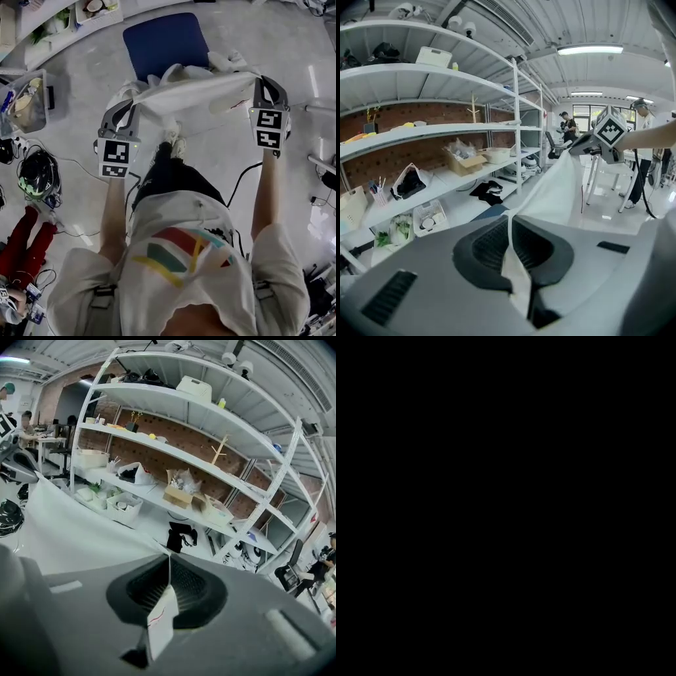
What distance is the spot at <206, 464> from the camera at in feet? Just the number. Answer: 2.1
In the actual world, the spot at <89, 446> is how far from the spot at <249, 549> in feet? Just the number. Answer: 10.4
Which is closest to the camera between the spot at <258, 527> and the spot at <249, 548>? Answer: spot at <249, 548>
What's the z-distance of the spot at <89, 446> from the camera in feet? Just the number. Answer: 4.4
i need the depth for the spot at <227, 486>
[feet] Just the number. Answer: 4.2
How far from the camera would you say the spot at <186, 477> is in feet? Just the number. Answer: 2.9
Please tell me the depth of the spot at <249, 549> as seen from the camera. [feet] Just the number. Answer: 3.9
